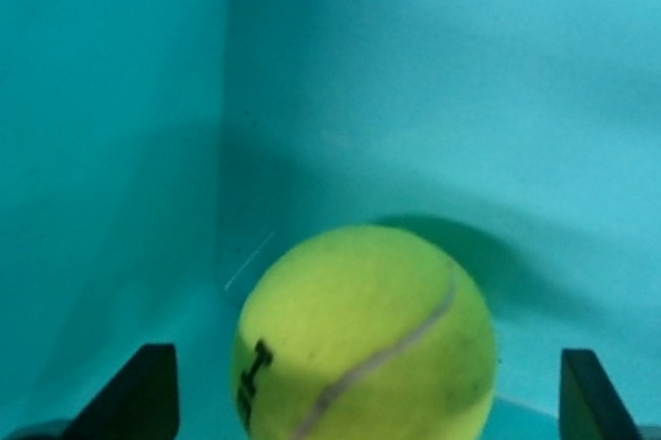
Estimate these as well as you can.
tip-to-tennis ball offset: left 1 mm, up 13 mm and back 16 mm
